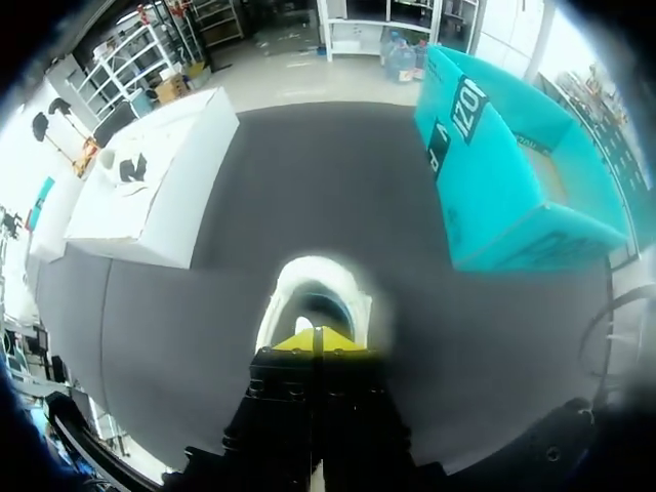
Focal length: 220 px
Work out how far the surface at (202, 131) is from the camera's viewpoint. No need to be exact.

0.25 metres.

Out of the surface at (465, 153) and the surface at (195, 182), which is closer in?

The surface at (465, 153).

Who's farther from the camera here, the surface at (305, 350) or the surface at (408, 101)?

The surface at (408, 101).

Camera distance of the surface at (405, 140)? No need to be exact.

0.30 metres.

